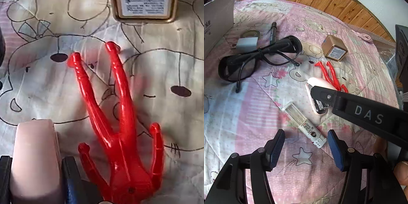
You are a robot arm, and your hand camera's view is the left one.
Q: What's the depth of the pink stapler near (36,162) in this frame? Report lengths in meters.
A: The depth is 0.100 m.
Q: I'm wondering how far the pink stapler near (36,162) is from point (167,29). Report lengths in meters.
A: Around 0.129 m.
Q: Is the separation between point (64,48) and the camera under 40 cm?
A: yes
